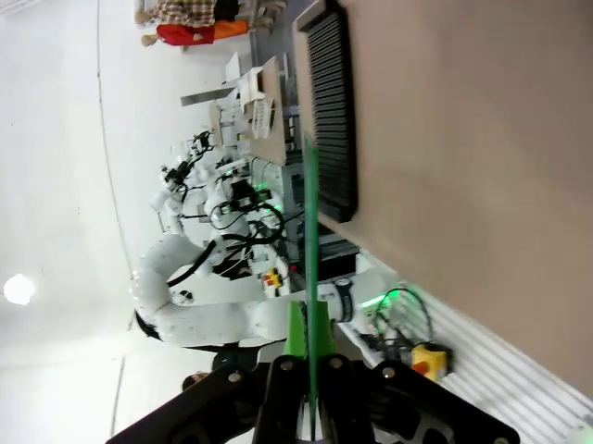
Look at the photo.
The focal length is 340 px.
### Where along the depth axis is the point at [541, 226], counting from the camera?
1: 1.0 ft
2: 1.4 ft
3: 2.1 ft
1

### How far off is the point at [300, 43] from the point at [541, 226]?
1: 11.4 ft
2: 5.4 ft
3: 2.6 ft
3

### Which is closer to the camera if you compare the point at [122, 282] and the point at [56, 38]?
1: the point at [56, 38]
2: the point at [122, 282]
1

